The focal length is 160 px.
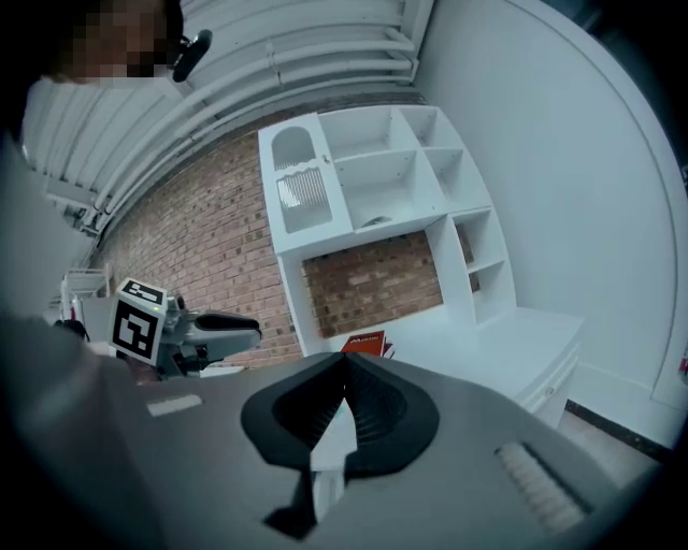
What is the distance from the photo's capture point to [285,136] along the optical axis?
1.937 ft

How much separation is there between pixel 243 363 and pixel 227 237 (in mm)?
805

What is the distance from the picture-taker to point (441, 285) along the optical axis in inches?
30.68

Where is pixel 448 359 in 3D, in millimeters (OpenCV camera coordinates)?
(341, 290, 456)

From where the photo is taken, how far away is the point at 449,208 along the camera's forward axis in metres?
0.58

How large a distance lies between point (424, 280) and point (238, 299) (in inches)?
43.44

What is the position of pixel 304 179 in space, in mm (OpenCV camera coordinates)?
(-167, -367, 577)

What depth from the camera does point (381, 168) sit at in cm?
68.8

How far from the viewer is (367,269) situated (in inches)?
34.49

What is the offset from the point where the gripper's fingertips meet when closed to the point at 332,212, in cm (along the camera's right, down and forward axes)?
(-4.6, -27.4, 45.7)

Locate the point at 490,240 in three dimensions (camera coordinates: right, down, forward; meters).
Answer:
(0.706, -0.163, 0.639)

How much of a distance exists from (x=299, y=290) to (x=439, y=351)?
611mm

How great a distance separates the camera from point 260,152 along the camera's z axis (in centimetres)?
57.4

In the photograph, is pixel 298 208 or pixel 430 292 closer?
pixel 298 208

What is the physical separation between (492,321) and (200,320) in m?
0.94

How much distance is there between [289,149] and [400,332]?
994 millimetres

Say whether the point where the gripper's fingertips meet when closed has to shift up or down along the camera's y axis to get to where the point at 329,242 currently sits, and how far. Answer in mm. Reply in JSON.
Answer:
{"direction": "up", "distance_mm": 173}

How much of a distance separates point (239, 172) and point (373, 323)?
1.32 m

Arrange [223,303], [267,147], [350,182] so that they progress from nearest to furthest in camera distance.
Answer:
[267,147]
[350,182]
[223,303]

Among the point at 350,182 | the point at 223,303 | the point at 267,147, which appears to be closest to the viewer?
the point at 267,147

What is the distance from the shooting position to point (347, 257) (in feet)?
2.88

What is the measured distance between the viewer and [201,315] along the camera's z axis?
18.8 centimetres

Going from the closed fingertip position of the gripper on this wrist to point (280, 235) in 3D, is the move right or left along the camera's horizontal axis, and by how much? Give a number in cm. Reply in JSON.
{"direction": "left", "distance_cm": 24.0}

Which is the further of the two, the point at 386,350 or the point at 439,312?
the point at 439,312

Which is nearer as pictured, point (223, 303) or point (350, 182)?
point (350, 182)

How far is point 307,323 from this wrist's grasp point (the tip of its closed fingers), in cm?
61.3

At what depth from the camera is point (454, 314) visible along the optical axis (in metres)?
0.70
